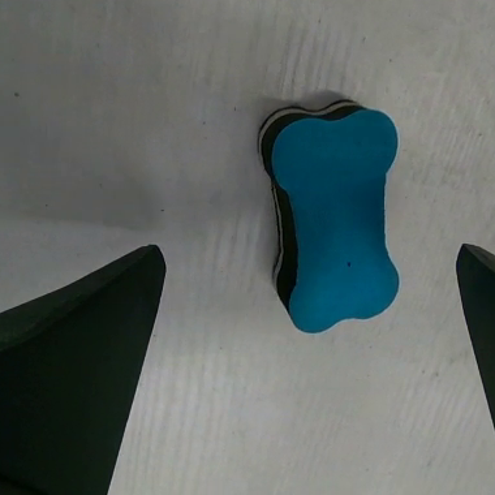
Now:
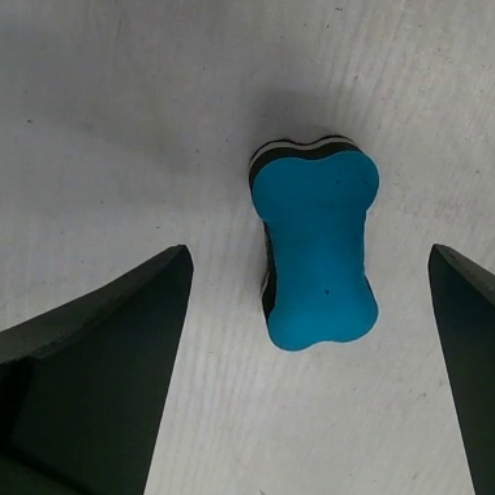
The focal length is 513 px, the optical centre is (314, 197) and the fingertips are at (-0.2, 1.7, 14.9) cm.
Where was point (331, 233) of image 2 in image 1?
[351, 200]
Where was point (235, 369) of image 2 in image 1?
[246, 364]
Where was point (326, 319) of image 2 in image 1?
[348, 294]
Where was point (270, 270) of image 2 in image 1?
[285, 246]
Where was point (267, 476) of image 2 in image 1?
[282, 481]
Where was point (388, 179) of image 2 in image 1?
[400, 142]
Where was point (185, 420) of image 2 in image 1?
[194, 427]
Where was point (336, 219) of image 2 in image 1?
[356, 184]
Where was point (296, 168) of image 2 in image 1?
[315, 130]
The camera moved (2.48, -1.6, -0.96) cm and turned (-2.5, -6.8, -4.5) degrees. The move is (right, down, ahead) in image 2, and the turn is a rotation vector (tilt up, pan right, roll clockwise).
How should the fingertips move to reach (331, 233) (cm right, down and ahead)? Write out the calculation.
In image 1: (351, 200)
Lens distortion: small
Without the rotation = (351, 200) rotated by (2.5, 6.8, 4.5) degrees = (414, 183)
Parallax in x = 414 - 331 = 83 px
Pixels from centre = 414 - 314 = 100 px
Depth = (focal length × move right - pixels from centre × move ahead) / parallax = (513 × 2.48 - 100 × (-0.96)) / 83 = (1272.24 - (-96)) / 83 = 1368.24 / 83 = 16.5 cm
Right of the camera = (x - centre x) × depth / focal length = (331 - 314) × 16.5 / 513 = 0.5 cm
Down from the camera = (y - centre y) × depth / focal length = (233 - 197) × 16.5 / 513 = 1.2 cm
Offset = (right, down, depth) - fingertips = (0.5, 1.2, 16.5) - (-0.2, 1.7, 14.9) = (0.7, -0.5, 1.6) cm
Between the fingers? maybe
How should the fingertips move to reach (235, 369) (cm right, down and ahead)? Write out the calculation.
In image 1: (246, 364)
Lens distortion: small
Without the rotation = (246, 364) rotated by (2.5, 6.8, 4.5) degrees = (296, 335)
Parallax in x = 296 - 235 = 61 px
Pixels from centre = 296 - 314 = -18 px
Depth = (focal length × move right - pixels from centre × move ahead) / parallax = (513 × 2.48 - (-18) × (-0.96)) / 61 = (1272.24 - 17.28) / 61 = 1254.96 / 61 = 20.6 cm
Right of the camera = (x - centre x) × depth / focal length = (235 - 314) × 20.6 / 513 = -3.2 cm
Down from the camera = (y - centre y) × depth / focal length = (369 - 197) × 20.6 / 513 = 6.9 cm
Offset = (right, down, depth) - fingertips = (-3.2, 6.9, 20.6) - (-0.2, 1.7, 14.9) = (-3.0, 5.2, 5.7) cm
Between the fingers? no
